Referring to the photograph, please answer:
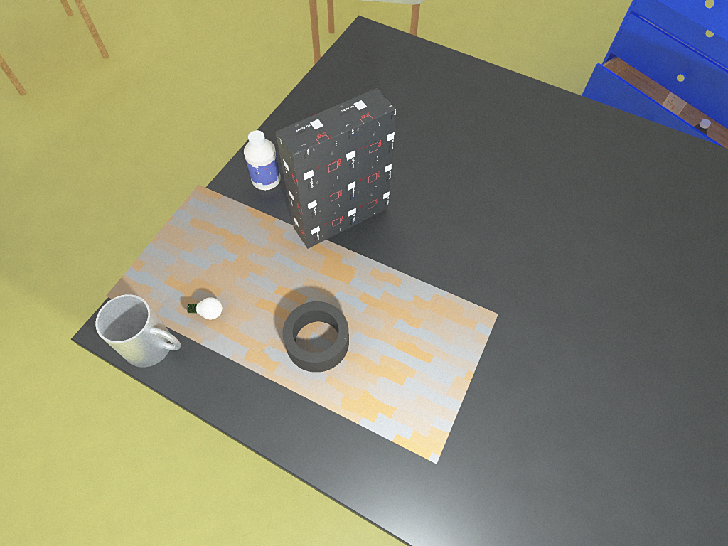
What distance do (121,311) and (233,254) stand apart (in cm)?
22.3

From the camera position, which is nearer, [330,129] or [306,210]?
[330,129]

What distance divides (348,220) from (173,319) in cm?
36.2

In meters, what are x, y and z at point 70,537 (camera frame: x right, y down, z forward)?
(-0.800, 0.720, 1.439)

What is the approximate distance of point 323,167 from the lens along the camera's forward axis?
2.755ft

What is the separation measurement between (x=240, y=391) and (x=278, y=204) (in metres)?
0.382

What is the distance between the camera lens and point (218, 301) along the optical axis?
0.921 m

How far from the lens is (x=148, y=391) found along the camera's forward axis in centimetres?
163.8

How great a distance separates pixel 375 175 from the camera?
0.940 m

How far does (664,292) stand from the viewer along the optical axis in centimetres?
96.9

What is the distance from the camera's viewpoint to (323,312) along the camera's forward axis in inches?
35.23

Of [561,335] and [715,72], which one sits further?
[715,72]

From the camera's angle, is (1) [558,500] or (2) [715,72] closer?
(1) [558,500]

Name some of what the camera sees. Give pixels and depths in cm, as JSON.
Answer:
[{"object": "box", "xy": [338, 166], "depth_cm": 85.8}, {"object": "bulb", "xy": [206, 308], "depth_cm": 90.3}]

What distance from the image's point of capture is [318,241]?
3.296ft

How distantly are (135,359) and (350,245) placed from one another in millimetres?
423

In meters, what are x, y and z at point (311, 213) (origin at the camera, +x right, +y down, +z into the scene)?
(-0.091, -0.103, 0.921)

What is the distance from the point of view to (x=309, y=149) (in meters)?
0.788
